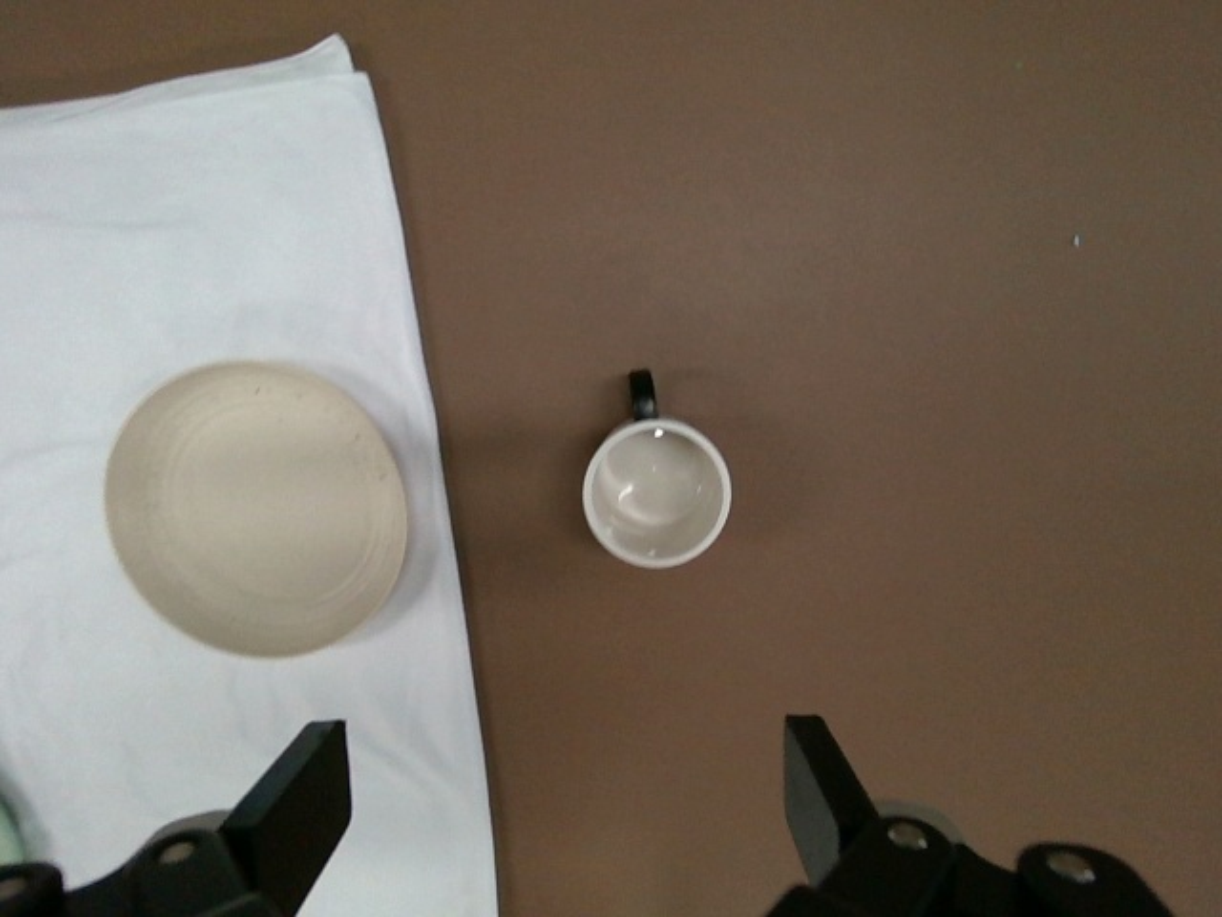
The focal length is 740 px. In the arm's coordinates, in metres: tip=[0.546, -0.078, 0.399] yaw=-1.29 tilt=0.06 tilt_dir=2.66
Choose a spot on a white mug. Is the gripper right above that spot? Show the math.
White mug: pixel (655, 497)
Going straight down, the gripper lands at: (618, 455)
Offset right in the image ≈ 0.028 m
Offset up in the image ≈ -0.032 m
Image right, in the arm's axes = (cos(yaw), sin(yaw)) = (cos(-1.29), sin(-1.29)) = (0.277, -0.961)
Image up, in the arm's axes = (-sin(yaw), cos(yaw)) = (0.961, 0.277)
Move = offset right · image right + offset up · image up = 0.028 · (0.277, -0.961) + (-0.032) · (0.961, 0.277) = (-0.023, -0.036) m
New position = tip + move = (0.546, -0.078) + (-0.023, -0.036) = (0.523, -0.114) m
Length of the move = √((-0.023)² + (-0.036)²) = 0.043 m
Lined up (within 0.02 m)? 0.043 ≥ 0.02, so no
